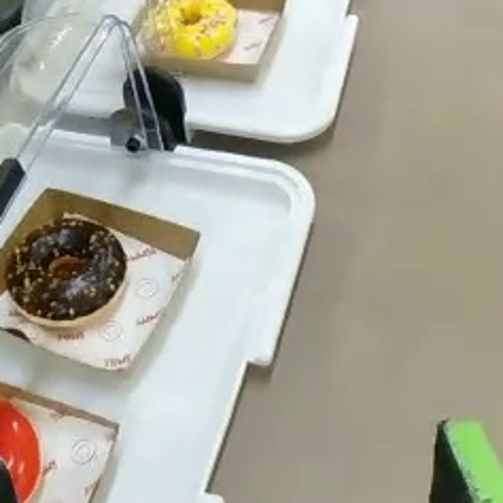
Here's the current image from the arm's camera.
What does the chocolate sprinkled donut at pixel (68, 266) measure across? About 3.7 inches.
